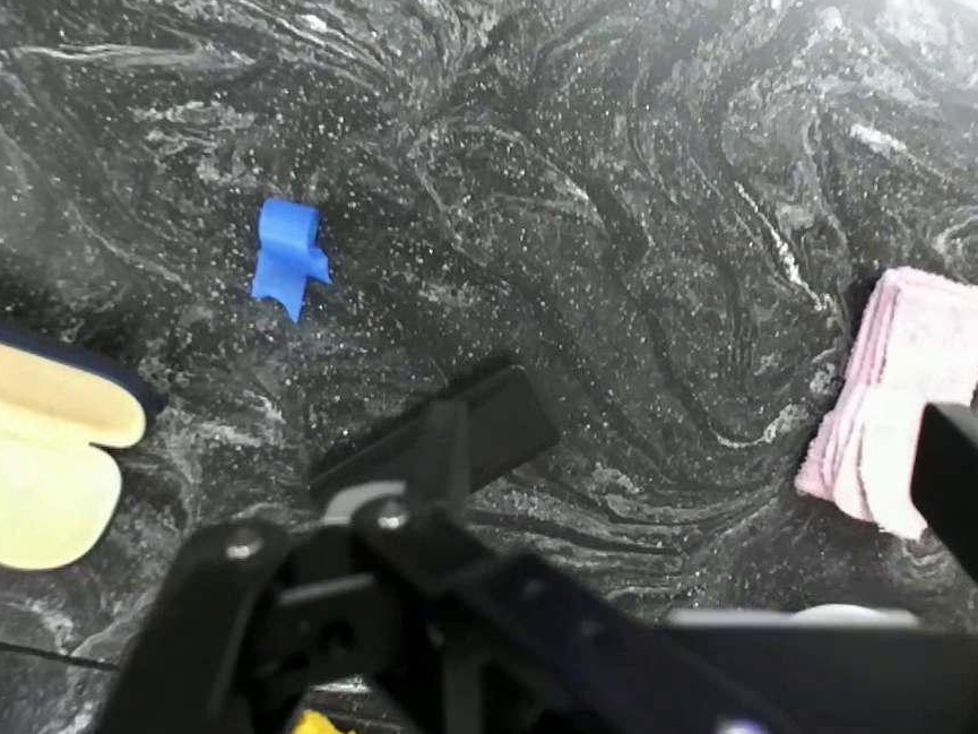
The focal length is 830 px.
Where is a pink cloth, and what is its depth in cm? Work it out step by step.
Pixel: (931, 317)
Opposite edges: (854, 517), (950, 281)
Apparent size = √((950 - 854)² + (517 - 281)²) = 255 px
Real size ≈ 14.0 cm
Depth = focal length × real size / apparent size = 830 × 14.0 / 255 = 45.6 cm
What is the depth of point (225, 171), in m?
0.400
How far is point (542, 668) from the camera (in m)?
0.081
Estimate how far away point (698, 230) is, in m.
0.448
